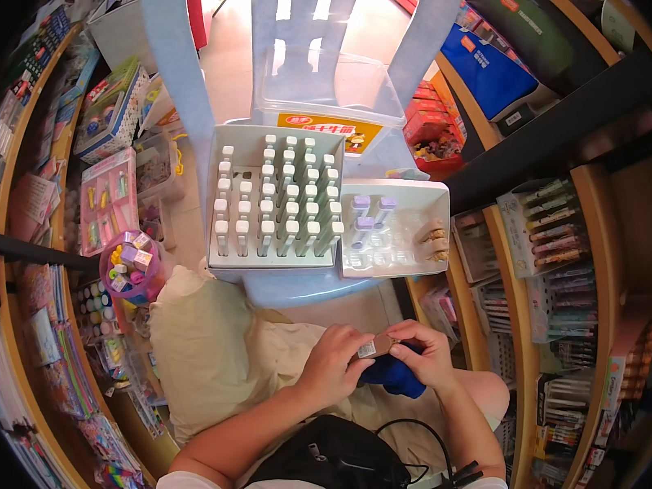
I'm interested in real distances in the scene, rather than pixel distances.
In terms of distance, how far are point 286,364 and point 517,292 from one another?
18.19 inches

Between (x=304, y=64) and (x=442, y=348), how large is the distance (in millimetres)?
501

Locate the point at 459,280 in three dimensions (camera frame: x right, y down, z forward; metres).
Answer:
(0.322, 0.088, 0.543)

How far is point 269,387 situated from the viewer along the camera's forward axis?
0.343 meters

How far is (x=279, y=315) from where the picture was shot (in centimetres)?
71.9

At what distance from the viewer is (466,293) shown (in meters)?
0.541

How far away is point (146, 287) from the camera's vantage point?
0.452m

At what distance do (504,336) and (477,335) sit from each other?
0.084 m

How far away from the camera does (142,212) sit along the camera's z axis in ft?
2.099

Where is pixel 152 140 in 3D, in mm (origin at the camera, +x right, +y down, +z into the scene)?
(-615, -364, 670)

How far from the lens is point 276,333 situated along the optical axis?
66.1cm

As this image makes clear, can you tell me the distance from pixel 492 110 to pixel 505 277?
304 millimetres

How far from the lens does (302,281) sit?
1.135 feet

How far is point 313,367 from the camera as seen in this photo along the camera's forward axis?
0.279 metres

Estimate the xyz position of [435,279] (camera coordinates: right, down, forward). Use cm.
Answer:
(33.3, 10.7, 71.4)

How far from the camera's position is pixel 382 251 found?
1.210ft
